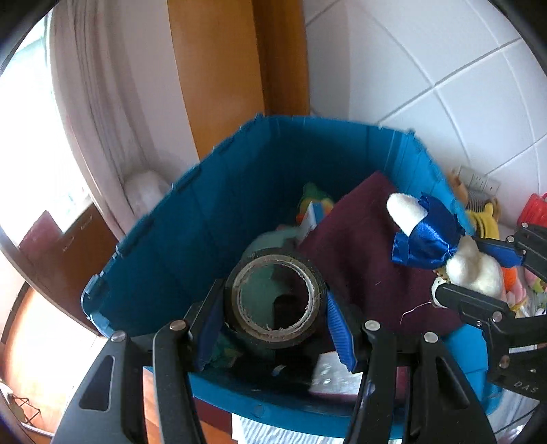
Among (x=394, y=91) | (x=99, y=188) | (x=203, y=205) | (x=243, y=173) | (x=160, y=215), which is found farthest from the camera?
(x=99, y=188)

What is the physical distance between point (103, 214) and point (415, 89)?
58.00 inches

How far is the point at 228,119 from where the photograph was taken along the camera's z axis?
60.3 centimetres

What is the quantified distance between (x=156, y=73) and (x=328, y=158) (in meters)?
0.901

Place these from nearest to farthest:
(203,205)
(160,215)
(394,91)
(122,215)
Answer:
(160,215) < (203,205) < (394,91) < (122,215)

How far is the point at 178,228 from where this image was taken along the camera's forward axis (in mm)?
270

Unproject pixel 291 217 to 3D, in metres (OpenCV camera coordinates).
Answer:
(0.054, -0.042, 0.601)

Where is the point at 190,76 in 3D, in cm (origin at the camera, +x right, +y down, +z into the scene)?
(-26.8, -50.9, 51.1)

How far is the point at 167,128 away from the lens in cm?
89.3

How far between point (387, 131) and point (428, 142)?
0.304m

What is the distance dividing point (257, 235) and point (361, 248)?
331 mm

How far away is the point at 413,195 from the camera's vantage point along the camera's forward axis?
1.111 ft

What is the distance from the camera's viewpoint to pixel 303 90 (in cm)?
51.3

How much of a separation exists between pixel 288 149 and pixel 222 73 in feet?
1.058

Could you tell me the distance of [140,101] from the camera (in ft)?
2.607

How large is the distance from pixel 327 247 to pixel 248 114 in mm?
536

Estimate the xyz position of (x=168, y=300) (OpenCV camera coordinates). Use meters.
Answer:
(-0.144, 0.095, 0.254)

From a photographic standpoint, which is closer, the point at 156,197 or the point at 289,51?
the point at 289,51

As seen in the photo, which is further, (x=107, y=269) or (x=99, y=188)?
(x=99, y=188)

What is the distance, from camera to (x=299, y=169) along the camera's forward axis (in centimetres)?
57.6

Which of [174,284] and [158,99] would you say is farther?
[158,99]

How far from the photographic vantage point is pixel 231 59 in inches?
17.73

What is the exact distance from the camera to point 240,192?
1.376 ft
